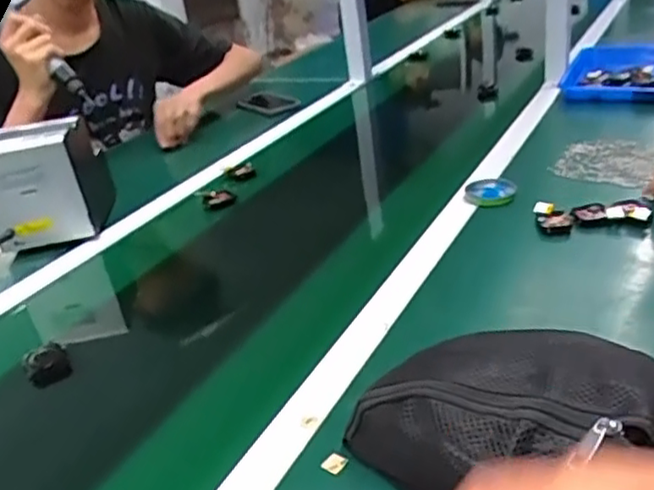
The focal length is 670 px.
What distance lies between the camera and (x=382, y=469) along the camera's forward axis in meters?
0.48

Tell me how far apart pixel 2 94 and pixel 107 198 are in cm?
33.5

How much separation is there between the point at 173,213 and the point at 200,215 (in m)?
0.05

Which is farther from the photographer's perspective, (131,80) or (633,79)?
(131,80)

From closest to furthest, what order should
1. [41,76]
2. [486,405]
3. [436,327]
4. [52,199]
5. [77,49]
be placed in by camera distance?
[486,405], [436,327], [52,199], [41,76], [77,49]

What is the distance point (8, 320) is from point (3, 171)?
8.88 inches

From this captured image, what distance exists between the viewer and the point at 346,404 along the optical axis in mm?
573

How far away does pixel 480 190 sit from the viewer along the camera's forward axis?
2.985 ft

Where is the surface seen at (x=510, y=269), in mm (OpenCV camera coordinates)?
(201, 26, 718)

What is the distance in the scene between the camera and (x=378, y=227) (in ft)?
5.66

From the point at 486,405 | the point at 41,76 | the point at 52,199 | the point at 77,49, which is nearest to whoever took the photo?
the point at 486,405

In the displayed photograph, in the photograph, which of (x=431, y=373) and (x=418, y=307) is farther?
(x=418, y=307)

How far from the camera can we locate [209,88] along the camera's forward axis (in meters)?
1.60

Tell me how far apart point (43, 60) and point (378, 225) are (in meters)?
0.89

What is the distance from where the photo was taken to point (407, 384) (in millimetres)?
464

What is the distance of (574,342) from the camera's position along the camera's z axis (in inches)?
18.63

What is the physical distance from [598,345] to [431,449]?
14.5 cm

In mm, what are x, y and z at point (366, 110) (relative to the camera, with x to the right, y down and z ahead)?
(98, -330, 1624)

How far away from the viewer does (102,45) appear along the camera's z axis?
55.00 inches

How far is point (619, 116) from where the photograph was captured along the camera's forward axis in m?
1.22

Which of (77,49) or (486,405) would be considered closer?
(486,405)

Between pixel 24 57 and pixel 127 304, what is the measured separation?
1.452 ft

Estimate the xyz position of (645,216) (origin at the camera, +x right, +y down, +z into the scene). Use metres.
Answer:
(0.385, -0.034, 0.779)
